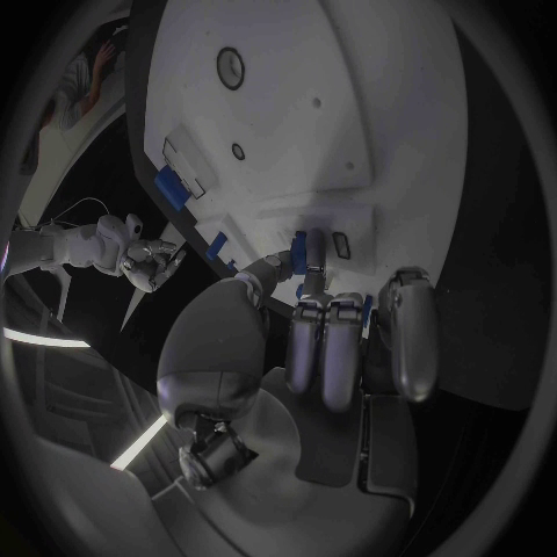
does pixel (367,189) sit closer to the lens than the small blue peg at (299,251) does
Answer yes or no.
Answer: yes
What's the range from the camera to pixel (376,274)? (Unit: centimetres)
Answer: 12.5 centimetres
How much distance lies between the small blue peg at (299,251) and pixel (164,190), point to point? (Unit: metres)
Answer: 0.225 metres
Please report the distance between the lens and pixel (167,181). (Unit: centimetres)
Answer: 18.6 centimetres
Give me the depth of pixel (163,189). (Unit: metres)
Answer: 0.188 metres
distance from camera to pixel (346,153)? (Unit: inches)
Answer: 2.6 inches
